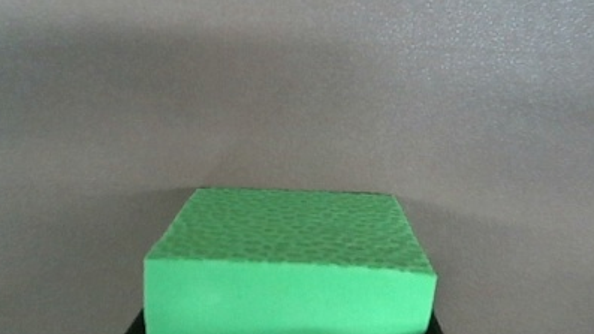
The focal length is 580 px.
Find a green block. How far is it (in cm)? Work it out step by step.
Pixel: (289, 298)
Edges: (145, 320), (428, 320)
Apparent span = 428 − 145 = 283 px
Actual span ≈ 5.9 cm
Depth = focal length × actual span / apparent span = 580 × 5.9 / 283 = 12.1 cm
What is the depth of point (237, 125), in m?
0.17
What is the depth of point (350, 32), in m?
0.17
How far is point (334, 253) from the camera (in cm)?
12.7
